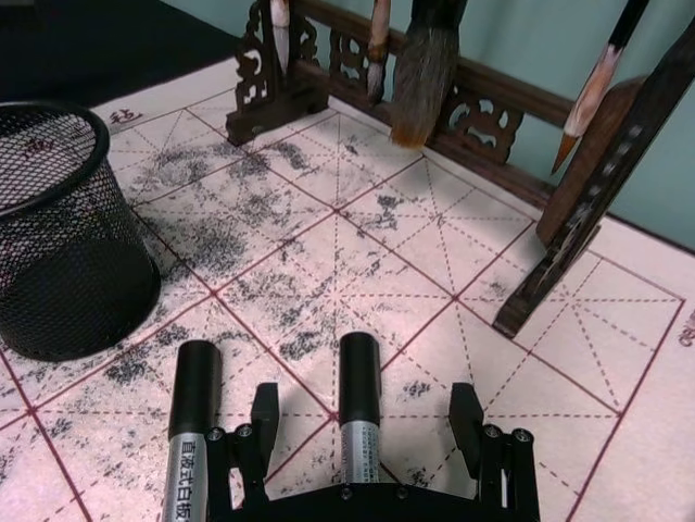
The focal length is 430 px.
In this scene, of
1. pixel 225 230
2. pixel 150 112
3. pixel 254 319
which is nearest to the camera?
pixel 254 319

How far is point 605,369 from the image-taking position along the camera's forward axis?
225mm

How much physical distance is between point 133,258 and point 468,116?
198 millimetres

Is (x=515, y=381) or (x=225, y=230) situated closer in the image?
(x=515, y=381)

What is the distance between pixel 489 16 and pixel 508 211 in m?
0.141

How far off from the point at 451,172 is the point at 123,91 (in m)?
0.314

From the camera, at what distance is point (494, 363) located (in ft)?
0.739

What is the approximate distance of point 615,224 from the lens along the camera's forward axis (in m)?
0.301

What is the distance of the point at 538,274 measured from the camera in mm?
219

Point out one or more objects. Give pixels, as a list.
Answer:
- water-based marker (358, 409)

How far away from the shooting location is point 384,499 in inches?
4.14

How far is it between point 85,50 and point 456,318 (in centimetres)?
47.9

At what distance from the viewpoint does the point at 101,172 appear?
18.4cm

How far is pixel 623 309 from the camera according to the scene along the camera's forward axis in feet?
0.827

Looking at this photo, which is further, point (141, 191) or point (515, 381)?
point (141, 191)

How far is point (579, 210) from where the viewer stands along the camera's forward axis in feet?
0.661

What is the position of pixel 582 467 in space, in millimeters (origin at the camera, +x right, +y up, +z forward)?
(107, -93, 191)

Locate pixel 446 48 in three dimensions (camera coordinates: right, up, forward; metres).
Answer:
(0.050, 0.103, 0.207)
